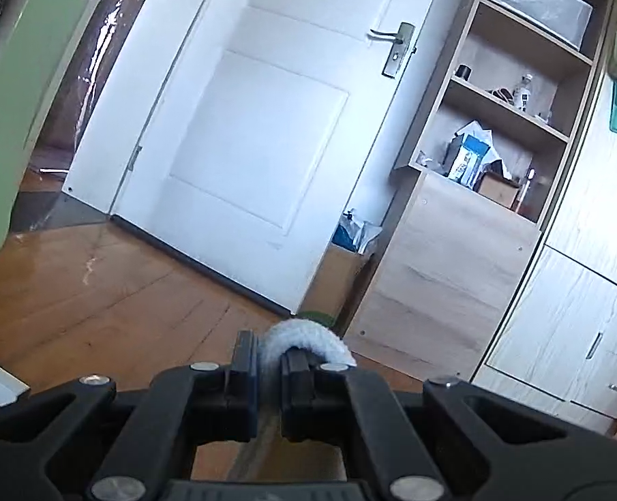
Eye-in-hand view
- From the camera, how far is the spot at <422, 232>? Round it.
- 151 centimeters
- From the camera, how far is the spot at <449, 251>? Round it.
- 151 centimeters
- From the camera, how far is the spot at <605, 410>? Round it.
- 153 centimeters
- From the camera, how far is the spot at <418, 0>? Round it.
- 155 centimeters
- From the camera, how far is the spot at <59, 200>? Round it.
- 159 centimeters
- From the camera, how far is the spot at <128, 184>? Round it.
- 172 centimeters
